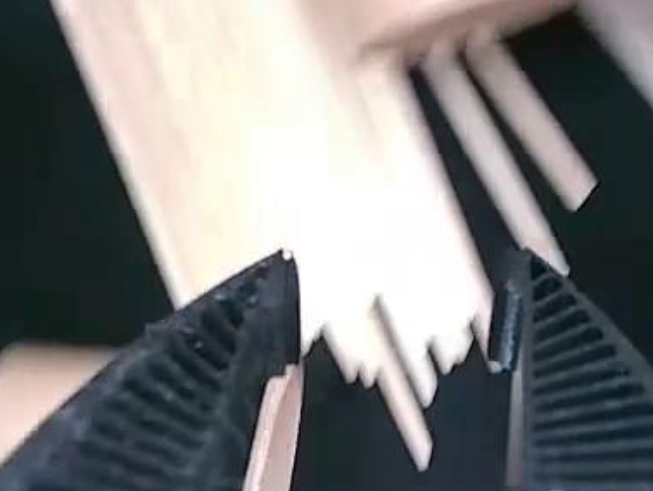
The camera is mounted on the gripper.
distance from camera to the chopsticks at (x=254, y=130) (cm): 25.3
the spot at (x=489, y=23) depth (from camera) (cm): 22.0
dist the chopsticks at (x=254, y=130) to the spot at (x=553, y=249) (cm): 10.9
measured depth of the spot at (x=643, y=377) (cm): 10.2
